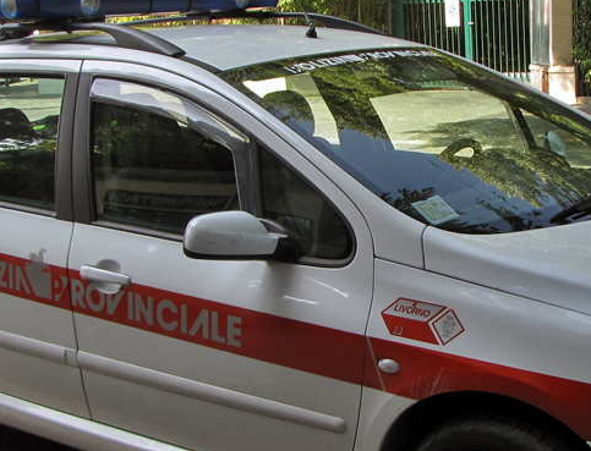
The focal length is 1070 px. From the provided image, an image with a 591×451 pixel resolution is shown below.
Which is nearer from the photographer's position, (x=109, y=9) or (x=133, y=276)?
(x=133, y=276)

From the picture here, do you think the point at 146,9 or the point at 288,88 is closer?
the point at 288,88

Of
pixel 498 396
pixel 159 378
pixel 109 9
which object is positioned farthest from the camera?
pixel 109 9

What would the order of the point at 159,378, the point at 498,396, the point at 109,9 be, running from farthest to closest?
the point at 109,9 > the point at 159,378 > the point at 498,396

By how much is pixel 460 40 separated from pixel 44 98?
19452 mm

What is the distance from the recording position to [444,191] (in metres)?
3.28

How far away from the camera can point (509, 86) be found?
171 inches

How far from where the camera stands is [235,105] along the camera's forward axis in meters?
3.41

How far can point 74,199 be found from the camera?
12.5 ft

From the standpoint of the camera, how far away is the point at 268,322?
10.5ft

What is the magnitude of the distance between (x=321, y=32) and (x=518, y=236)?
5.10 ft

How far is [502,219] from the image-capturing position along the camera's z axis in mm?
3184

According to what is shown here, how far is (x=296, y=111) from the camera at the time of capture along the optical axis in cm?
344

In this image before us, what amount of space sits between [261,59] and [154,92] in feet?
1.26

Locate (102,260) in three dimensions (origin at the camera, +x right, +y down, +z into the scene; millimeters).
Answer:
(-637, 117, 3627)

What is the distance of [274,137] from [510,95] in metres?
1.33

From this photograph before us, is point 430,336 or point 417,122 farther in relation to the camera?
point 417,122

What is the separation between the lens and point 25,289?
12.7 feet

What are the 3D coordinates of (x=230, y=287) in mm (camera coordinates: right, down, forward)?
(-194, 189, 3287)

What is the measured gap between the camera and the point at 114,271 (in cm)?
359

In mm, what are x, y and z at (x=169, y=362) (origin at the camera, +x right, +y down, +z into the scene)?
(-399, 437, 3480)

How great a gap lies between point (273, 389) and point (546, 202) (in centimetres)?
103

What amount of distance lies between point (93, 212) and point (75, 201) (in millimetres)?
97
